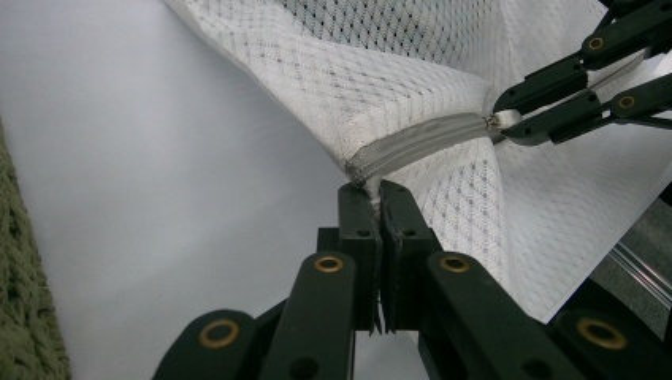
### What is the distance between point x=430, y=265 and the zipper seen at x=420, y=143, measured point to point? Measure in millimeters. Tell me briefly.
Approximately 61 mm.

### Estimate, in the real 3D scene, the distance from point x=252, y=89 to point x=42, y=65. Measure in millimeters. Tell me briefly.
107 mm

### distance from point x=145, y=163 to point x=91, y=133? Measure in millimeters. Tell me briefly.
Straight line: 31 mm.

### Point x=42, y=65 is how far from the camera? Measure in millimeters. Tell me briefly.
I'd estimate 177 mm.

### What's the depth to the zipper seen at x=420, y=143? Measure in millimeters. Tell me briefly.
121 mm.

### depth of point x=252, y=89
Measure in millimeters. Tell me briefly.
About 201 mm from the camera.

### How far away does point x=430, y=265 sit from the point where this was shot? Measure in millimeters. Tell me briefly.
About 71 mm from the camera.

